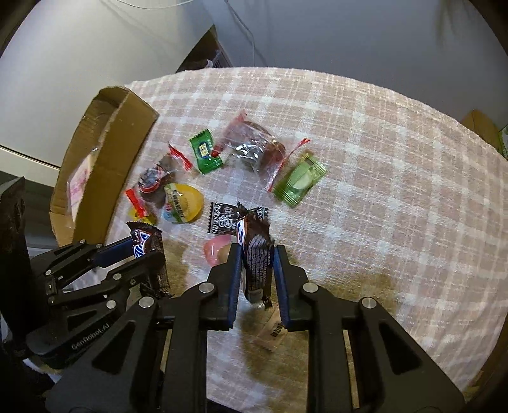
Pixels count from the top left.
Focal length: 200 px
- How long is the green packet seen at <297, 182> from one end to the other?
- 4.7 centimeters
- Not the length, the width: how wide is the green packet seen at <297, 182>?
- 2.3 centimeters
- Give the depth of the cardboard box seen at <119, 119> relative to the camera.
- 18.1 centimeters
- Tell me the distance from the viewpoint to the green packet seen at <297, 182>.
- 16.3 centimeters
